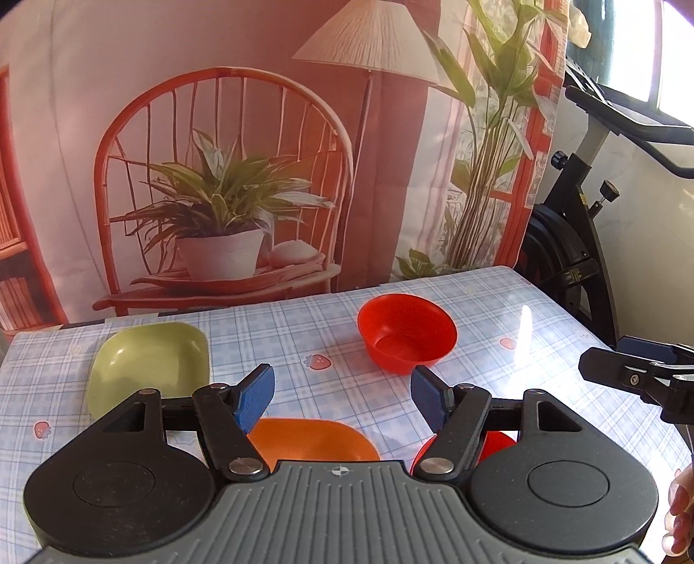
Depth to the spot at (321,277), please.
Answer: 0.615m
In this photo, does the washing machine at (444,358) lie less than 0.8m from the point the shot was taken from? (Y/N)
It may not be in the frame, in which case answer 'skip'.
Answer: skip
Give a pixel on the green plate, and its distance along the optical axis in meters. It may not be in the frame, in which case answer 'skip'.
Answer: (148,365), 0.330m
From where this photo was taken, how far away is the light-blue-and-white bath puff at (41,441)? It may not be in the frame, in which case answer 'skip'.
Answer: skip
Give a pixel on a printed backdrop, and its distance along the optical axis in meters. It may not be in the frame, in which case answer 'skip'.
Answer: (260,152), 0.426m
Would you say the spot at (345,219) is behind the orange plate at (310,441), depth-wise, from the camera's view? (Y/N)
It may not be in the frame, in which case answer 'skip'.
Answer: Y
